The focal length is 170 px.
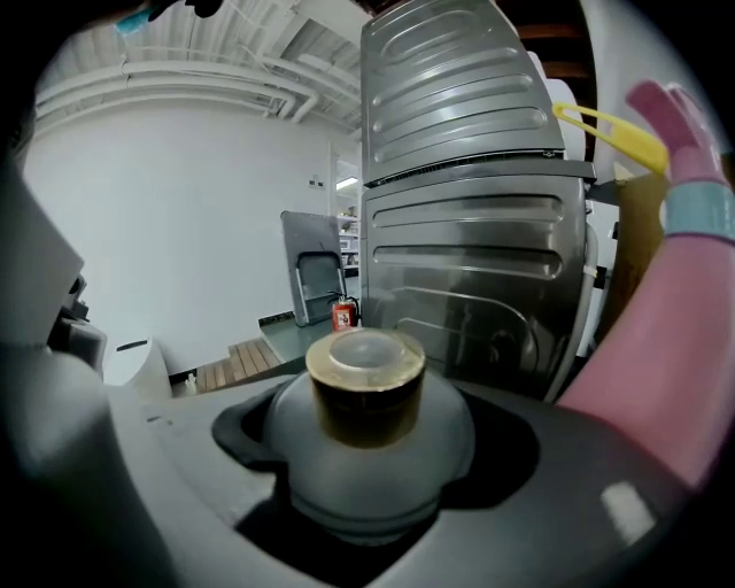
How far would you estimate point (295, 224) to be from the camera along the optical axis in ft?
5.043

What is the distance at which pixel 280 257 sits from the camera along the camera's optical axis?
1667 millimetres

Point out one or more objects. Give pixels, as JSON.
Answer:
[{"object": "bottle", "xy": [365, 396]}]

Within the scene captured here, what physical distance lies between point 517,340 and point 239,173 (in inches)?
83.73

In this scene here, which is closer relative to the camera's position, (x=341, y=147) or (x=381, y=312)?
(x=381, y=312)

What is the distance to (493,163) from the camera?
23.6 centimetres

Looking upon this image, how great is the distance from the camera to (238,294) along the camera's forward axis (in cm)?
141.5

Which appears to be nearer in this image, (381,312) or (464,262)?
(464,262)

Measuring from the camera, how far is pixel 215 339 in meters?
1.288

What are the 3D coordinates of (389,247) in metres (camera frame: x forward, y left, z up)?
(0.442, -0.055, 0.119)

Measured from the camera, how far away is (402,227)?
404 mm

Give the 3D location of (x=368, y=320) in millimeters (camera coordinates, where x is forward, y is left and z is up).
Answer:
(550, 2, -90)

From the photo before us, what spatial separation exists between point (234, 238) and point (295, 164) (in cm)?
103.9

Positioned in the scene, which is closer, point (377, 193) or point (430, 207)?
point (430, 207)

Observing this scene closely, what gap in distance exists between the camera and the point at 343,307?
0.895 metres

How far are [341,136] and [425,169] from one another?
249.2 cm

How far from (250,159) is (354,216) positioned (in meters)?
3.959

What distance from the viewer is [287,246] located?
1.490 m
